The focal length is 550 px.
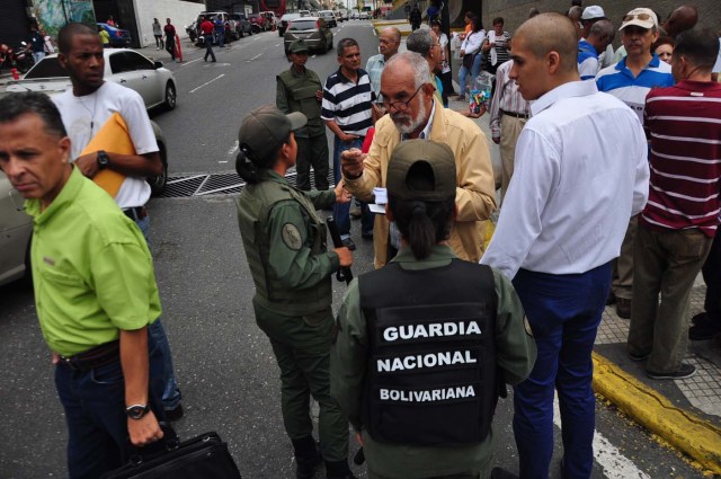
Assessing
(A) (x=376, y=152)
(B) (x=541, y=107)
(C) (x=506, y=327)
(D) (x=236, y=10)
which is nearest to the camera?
(C) (x=506, y=327)

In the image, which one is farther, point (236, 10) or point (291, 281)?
point (236, 10)

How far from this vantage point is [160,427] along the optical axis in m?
2.07

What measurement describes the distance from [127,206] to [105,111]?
532 millimetres

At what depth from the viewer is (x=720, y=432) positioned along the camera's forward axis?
2.92 metres

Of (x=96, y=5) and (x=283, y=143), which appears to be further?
(x=96, y=5)

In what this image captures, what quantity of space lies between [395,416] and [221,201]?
5852 millimetres

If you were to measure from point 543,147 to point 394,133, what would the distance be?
3.28ft

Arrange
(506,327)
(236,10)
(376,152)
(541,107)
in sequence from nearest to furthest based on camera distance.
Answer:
(506,327), (541,107), (376,152), (236,10)

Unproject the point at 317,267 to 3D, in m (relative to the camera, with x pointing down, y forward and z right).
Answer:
(0.12, 2.38, -0.19)

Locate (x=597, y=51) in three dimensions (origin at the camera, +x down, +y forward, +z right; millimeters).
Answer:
(-1931, 5605, 2433)

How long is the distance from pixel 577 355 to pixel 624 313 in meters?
1.96

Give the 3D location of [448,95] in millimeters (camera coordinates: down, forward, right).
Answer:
(-3360, 12727, 2060)

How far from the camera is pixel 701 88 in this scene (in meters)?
2.89

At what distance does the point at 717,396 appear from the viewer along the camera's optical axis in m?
3.25

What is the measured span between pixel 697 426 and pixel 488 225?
9.98 ft

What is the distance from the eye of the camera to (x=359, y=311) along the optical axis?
1.65m

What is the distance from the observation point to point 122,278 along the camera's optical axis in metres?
1.87

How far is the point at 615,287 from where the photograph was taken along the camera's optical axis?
13.9ft

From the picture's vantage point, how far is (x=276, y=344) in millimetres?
2641

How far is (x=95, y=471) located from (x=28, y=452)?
1.24 metres

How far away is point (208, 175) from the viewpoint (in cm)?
829

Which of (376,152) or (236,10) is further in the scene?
(236,10)
